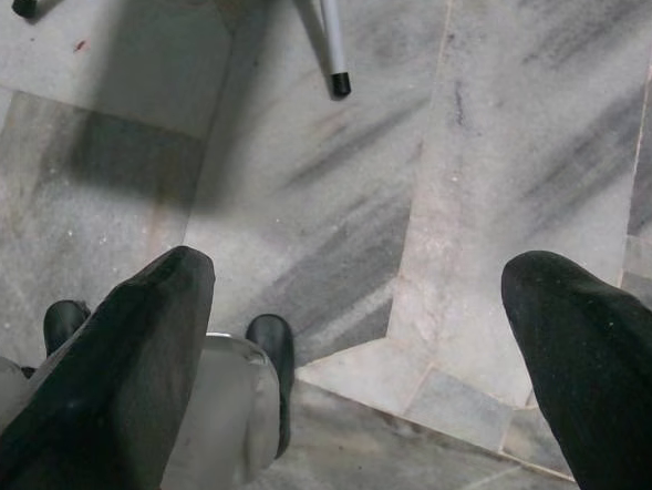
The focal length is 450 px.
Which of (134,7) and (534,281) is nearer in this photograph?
(534,281)

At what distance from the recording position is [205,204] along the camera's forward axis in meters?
0.659

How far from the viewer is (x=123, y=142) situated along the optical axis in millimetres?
665

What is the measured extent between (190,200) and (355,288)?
27.4cm

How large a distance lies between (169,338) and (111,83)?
0.716 meters

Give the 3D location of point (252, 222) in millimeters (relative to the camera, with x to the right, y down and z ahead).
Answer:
(-108, -33, 658)

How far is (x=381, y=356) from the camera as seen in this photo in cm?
64.4

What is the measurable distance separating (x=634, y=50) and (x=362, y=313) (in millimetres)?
572

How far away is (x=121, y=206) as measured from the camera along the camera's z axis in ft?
2.151

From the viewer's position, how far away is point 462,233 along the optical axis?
0.658 metres

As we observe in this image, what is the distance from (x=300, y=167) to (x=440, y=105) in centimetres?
22.8

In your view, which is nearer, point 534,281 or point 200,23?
point 534,281

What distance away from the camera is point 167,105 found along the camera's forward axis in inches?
26.38

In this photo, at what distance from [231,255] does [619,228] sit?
566 mm

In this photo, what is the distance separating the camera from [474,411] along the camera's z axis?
635 mm

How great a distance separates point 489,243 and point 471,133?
165mm

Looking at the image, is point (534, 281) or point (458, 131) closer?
point (534, 281)

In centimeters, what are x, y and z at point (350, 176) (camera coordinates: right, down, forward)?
(3.5, -10.0, 66.3)

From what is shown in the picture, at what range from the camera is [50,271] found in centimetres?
64.7

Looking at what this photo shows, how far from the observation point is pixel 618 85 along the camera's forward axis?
26.74 inches

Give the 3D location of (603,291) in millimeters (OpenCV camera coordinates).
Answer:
(47, 8, 77)
